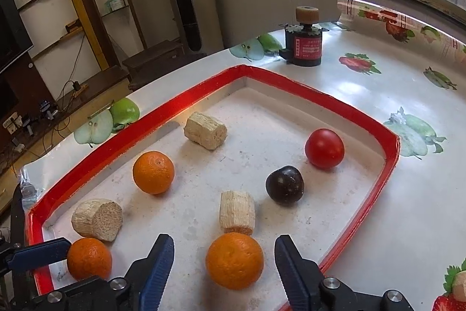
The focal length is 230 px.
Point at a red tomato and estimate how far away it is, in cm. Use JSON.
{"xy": [325, 148], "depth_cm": 16.1}
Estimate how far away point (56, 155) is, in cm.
23.6
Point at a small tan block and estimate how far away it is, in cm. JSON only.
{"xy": [203, 129], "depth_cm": 19.8}
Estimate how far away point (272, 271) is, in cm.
13.7
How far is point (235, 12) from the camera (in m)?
1.535
